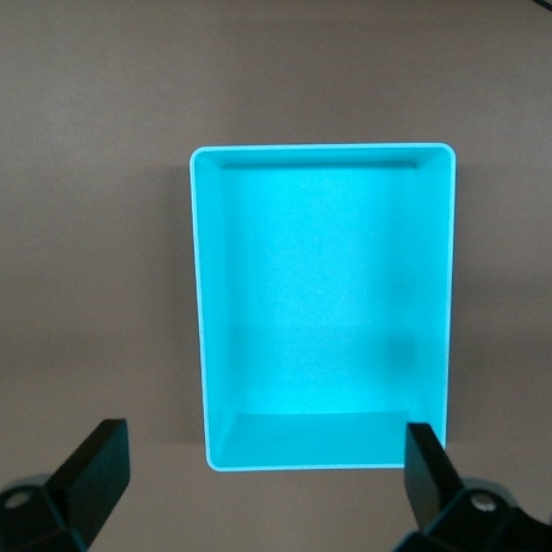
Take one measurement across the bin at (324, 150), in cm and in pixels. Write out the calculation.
Actual size: about 24.3 cm
Opposite edges: (198, 309), (450, 305)
Size in the image = sqrt((450 - 198)^2 + (309 - 305)^2) = 252 px
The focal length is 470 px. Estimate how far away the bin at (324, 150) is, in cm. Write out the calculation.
Distance from the camera = focal length * actual size / size in the image = 470 * 24.3 / 252 = 45.3 cm
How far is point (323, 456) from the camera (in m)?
0.481
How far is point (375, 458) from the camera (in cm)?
47.7
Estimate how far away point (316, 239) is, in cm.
52.6
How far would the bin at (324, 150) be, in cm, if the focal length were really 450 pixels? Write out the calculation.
Distance from the camera = focal length * actual size / size in the image = 450 * 24.3 / 252 = 43.4 cm
